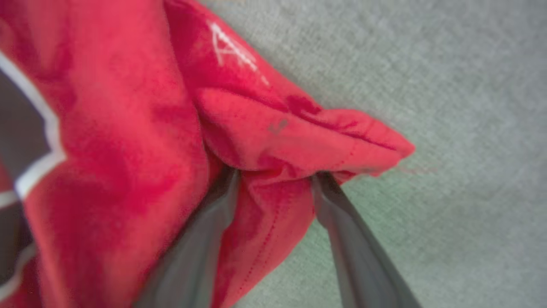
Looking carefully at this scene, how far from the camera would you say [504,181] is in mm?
80

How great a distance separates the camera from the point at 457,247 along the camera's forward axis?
9.6 cm

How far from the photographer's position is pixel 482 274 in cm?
10.5

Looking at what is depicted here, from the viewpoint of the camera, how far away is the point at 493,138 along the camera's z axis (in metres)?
0.07

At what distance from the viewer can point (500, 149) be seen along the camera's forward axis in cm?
7.5

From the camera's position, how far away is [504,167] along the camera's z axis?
0.08m

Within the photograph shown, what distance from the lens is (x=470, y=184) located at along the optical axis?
81mm

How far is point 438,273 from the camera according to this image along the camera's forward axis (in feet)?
0.34

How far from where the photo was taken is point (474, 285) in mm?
109
